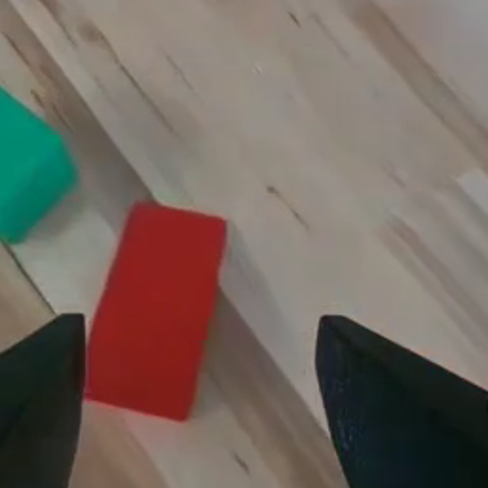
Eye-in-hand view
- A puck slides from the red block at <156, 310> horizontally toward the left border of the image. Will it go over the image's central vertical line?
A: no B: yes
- A
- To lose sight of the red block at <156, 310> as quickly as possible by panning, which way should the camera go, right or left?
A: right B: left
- A
